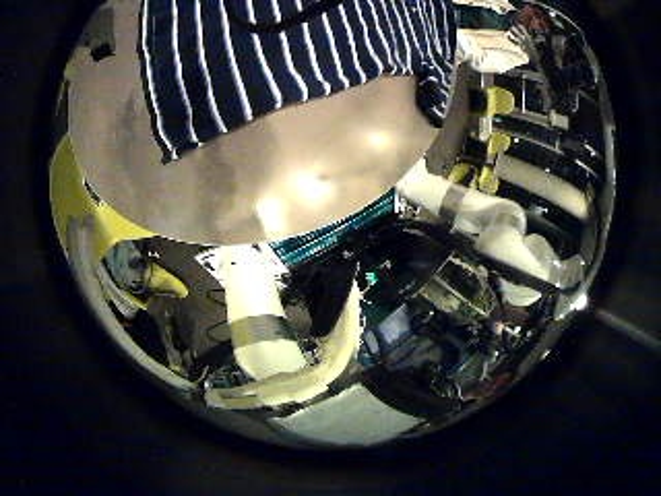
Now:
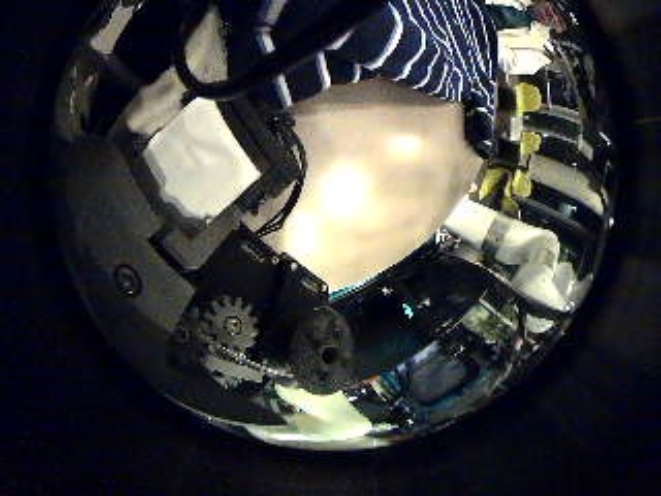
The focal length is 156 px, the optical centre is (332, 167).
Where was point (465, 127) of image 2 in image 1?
[416, 94]
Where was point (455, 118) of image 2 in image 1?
[403, 87]
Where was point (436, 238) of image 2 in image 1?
[395, 208]
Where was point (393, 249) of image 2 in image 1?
[345, 198]
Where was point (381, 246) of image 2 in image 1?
[332, 192]
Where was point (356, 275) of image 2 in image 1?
[310, 222]
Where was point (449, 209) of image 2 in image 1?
[401, 171]
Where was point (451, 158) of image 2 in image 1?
[399, 120]
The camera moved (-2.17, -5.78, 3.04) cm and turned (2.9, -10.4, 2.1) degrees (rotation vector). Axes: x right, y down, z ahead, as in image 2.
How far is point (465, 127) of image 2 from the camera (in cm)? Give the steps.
Same point in image 1: (416, 94)
Lens distortion: too large to triangulate
Depth ≈ 19.5 cm
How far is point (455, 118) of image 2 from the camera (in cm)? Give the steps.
Same point in image 1: (403, 87)
Lens distortion: too large to triangulate
Depth ≈ 18.1 cm
